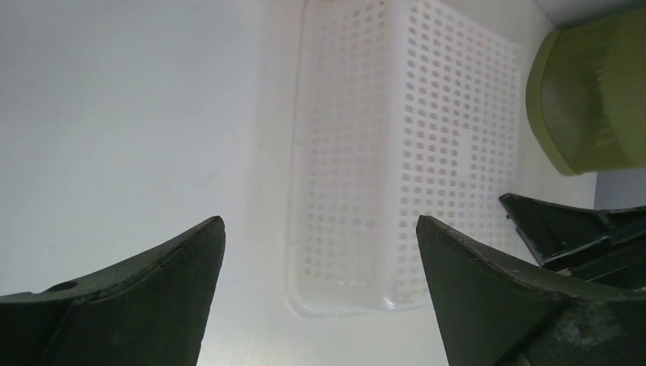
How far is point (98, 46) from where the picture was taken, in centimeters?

About 23.9 centimeters.

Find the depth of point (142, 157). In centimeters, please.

It's 25.4 centimeters away.

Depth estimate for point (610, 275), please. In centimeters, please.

Depth: 27.8 centimeters.

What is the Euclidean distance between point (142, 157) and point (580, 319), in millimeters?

It's about 276 millimeters.

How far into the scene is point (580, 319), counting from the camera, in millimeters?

55 millimeters or so.

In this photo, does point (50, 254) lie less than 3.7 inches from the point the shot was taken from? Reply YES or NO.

NO

